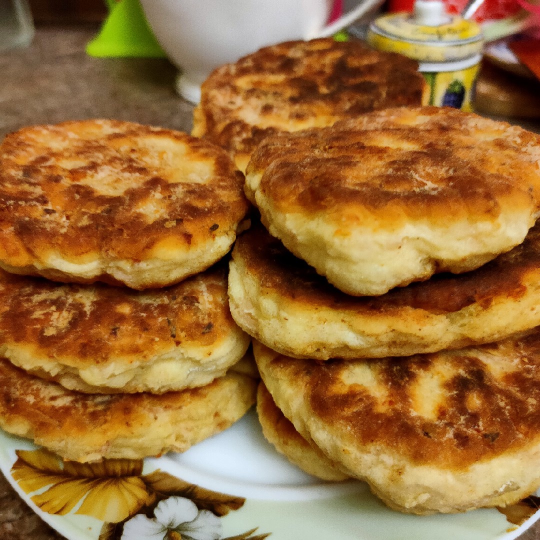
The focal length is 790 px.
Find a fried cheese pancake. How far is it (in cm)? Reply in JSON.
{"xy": [300, 91], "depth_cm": 29.7}
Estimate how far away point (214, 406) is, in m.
0.23
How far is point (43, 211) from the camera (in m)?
0.23
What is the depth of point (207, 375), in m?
0.23
